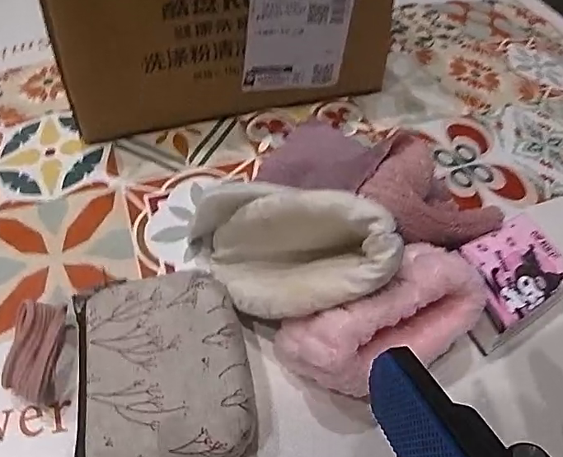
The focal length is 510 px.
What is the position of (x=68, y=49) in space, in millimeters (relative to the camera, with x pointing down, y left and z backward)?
(-107, 123, -269)

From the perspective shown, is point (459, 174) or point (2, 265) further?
point (459, 174)

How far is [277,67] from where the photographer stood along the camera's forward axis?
331 mm

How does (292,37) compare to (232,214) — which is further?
(292,37)

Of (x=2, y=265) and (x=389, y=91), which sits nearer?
(x=2, y=265)

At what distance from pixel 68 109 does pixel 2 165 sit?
7.3cm

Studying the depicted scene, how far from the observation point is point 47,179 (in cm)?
30.7

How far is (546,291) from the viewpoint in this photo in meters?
0.240

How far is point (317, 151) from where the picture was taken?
13.08 inches

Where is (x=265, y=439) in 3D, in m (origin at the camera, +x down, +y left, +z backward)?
(0.093, 0.004, -0.211)

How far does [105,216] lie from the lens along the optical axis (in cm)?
28.8

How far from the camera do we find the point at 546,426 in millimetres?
218

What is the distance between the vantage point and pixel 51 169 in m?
0.314

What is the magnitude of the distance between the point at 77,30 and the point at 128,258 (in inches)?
5.38

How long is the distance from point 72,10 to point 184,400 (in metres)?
0.217

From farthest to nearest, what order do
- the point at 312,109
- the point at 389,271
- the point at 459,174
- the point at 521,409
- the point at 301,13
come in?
1. the point at 312,109
2. the point at 459,174
3. the point at 301,13
4. the point at 521,409
5. the point at 389,271

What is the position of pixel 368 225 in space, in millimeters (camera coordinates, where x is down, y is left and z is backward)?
(-1, -33, -191)

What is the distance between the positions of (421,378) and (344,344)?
0.089 metres

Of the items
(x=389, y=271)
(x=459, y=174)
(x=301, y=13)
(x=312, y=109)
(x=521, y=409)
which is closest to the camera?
(x=389, y=271)

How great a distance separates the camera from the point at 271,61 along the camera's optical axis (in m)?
0.326

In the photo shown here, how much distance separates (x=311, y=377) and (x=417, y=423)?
12.3cm

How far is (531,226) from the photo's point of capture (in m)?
0.267

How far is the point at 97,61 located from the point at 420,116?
9.29 inches
